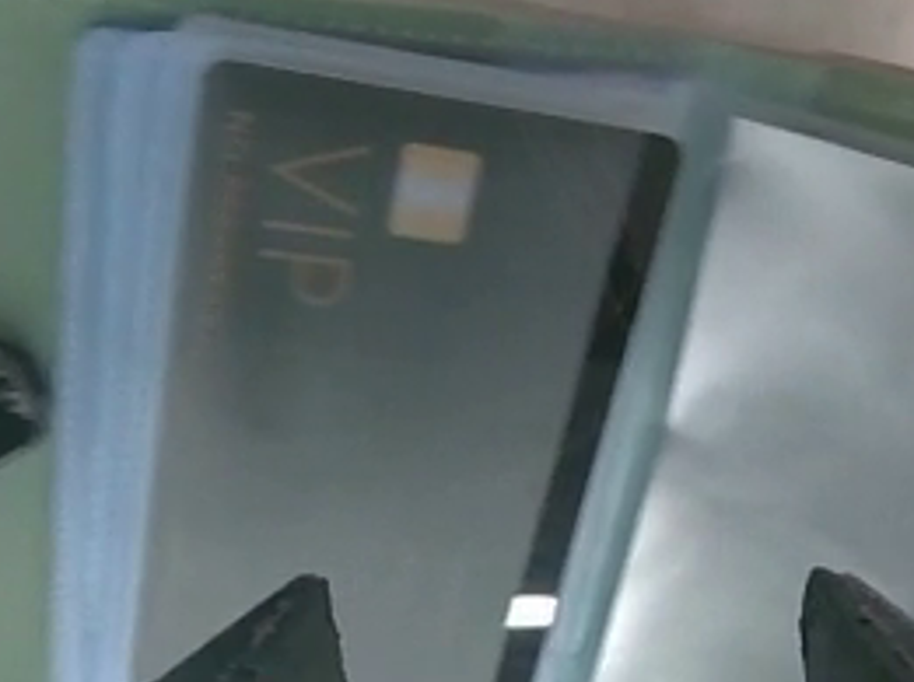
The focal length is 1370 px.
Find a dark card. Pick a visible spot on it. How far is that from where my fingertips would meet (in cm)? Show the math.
Where the fingertips would meet: at (572, 603), depth ≈ 14.9 cm
Dark card: at (414, 267), depth ≈ 15.5 cm
Ahead = object depth - fingertip depth = 15.5 - 14.9 = 0.6 cm
Right of the fingertips ≈ -1.8 cm
Down from the fingertips ≈ -3.7 cm
Straight-line distance = √(ahead² + right² + down²) = √(0.6² + (-1.8)² + (-3.7)²) = 4.2 cm
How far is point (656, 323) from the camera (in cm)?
17.0
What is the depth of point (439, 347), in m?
0.161
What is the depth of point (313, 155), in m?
0.145
